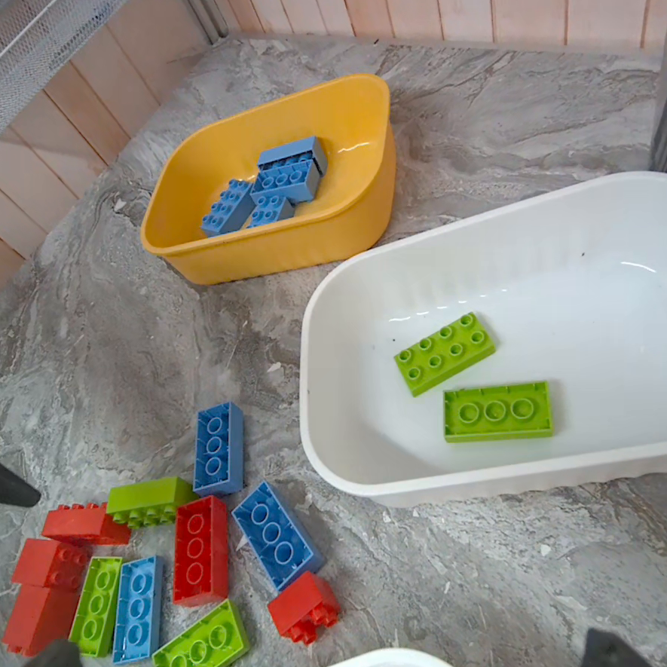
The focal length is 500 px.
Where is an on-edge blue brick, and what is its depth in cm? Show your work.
Position in the image: (220, 421)
Edge pixels: (218, 405), (218, 494)
Size in the image = 494 − 405 = 89 px
Physical size ≈ 7.1 cm
Depth = focal length × physical size ÷ size in the image = 500 × 7.1 ÷ 89 = 39.9 cm
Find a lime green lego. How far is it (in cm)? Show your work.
Position in the image: (461, 343)
Edge pixels: (402, 376), (485, 330)
Size in the image = √((485 − 402)² + (376 − 330)²) = 95 px
Physical size ≈ 6.4 cm
Depth = focal length × physical size ÷ size in the image = 500 × 6.4 ÷ 95 = 33.7 cm
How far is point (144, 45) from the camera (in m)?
0.769
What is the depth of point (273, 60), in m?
0.679
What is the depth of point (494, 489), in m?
0.282
